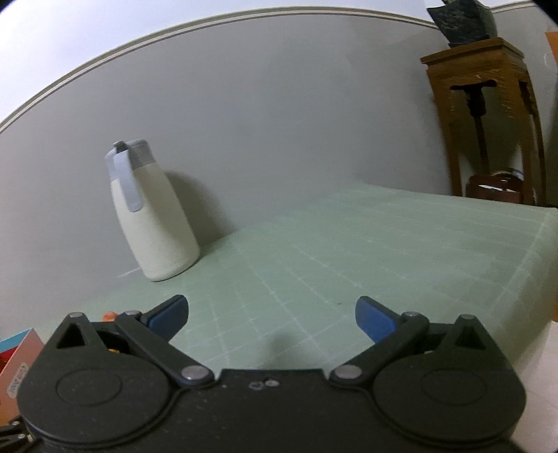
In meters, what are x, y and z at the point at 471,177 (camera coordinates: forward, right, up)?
(0.641, 0.644, 0.193)

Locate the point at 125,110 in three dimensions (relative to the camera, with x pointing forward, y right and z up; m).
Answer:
(0.472, -0.334, 0.288)

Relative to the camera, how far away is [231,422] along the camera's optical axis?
0.134ft

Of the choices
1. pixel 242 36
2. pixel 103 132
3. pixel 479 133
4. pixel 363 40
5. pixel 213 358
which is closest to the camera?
pixel 213 358

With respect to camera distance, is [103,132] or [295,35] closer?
[103,132]

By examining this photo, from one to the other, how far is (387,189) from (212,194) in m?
0.39

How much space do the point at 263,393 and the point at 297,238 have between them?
38.6 centimetres

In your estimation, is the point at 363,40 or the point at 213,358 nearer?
the point at 213,358

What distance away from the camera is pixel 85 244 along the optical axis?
503 millimetres

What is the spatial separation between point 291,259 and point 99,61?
2.111ft

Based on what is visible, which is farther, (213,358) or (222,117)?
(222,117)

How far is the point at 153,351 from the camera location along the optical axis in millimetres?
64

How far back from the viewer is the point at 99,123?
45.9 centimetres

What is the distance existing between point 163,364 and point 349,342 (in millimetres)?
164

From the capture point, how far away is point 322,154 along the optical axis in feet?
2.06

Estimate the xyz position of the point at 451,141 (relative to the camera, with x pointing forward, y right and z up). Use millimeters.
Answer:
(655, 583, 311)

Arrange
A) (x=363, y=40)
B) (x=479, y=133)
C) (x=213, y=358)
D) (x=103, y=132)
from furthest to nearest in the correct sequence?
(x=479, y=133) → (x=363, y=40) → (x=103, y=132) → (x=213, y=358)

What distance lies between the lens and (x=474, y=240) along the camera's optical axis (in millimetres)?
231

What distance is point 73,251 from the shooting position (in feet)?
1.62

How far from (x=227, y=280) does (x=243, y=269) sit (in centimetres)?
3.2

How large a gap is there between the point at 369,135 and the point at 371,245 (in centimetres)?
47.5

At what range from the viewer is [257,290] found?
12.57 inches

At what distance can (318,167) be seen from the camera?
2.075 feet
